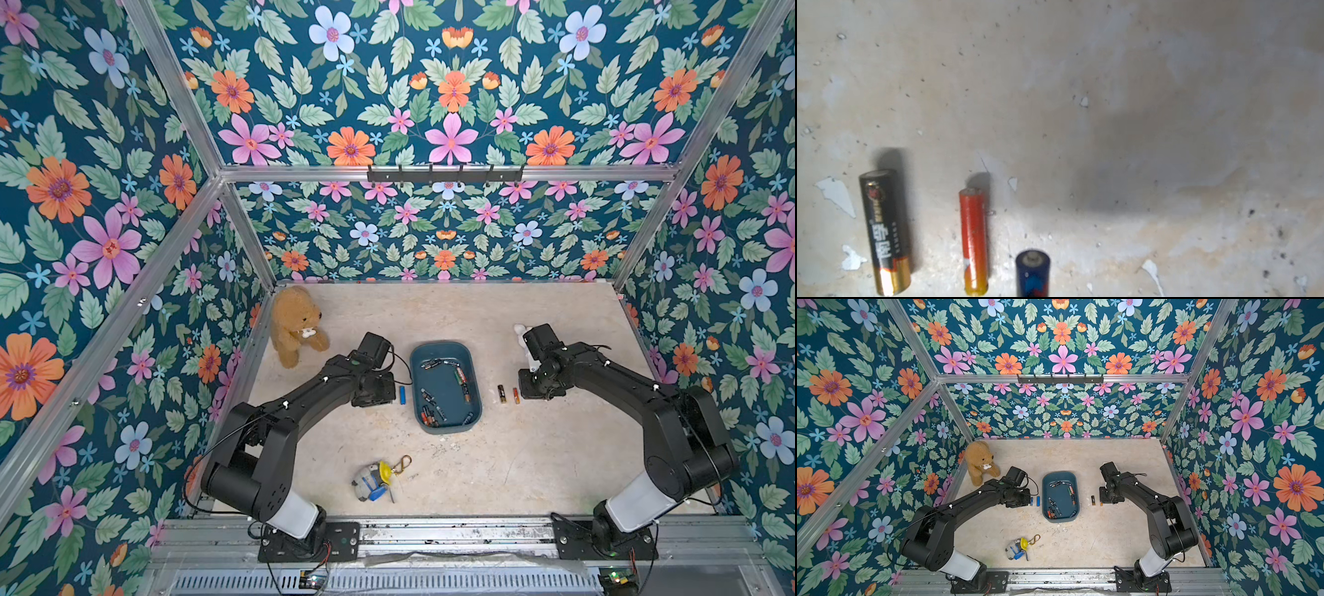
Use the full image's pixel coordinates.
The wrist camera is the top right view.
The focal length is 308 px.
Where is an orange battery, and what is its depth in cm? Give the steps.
Location: (974, 241)
Endpoints: (972, 187), (978, 296)
Span in the image = sqrt((978 - 972)^2 + (296 - 187)^2) = 109 px
Physical span ≈ 4.4 cm
Depth = focal length * physical span / span in the image = 308 * 4.4 / 109 = 12.4 cm
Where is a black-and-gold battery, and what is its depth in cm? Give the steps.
Location: (885, 232)
Endpoints: (877, 170), (895, 294)
Span in the image = sqrt((895 - 877)^2 + (294 - 170)^2) = 125 px
Physical span ≈ 5.0 cm
Depth = focal length * physical span / span in the image = 308 * 5.0 / 125 = 12.3 cm
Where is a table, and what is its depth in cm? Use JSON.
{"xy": [1190, 124], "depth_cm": 12.4}
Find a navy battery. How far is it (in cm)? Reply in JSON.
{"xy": [1031, 280], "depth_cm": 8.4}
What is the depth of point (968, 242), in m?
0.13
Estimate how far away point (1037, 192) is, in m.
0.13
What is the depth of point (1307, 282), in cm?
13.4
